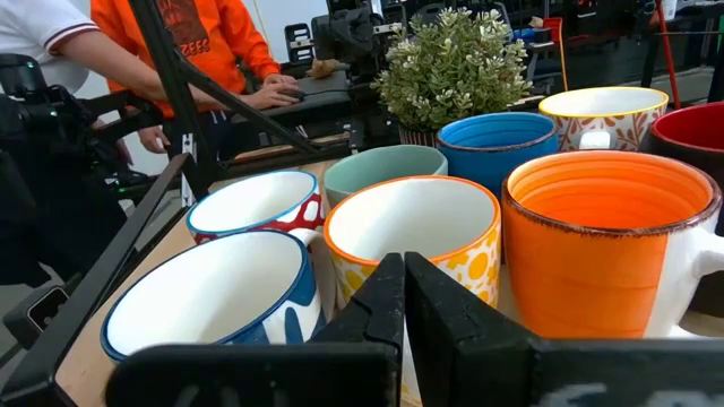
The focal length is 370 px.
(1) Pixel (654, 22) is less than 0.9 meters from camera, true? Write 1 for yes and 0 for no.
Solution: 0
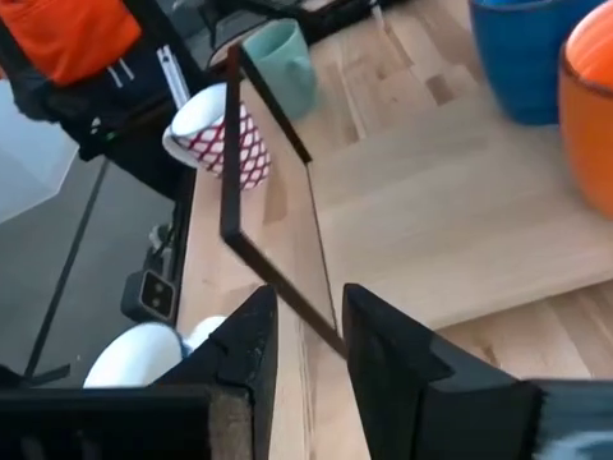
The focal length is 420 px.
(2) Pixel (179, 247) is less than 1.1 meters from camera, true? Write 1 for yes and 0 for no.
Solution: 1
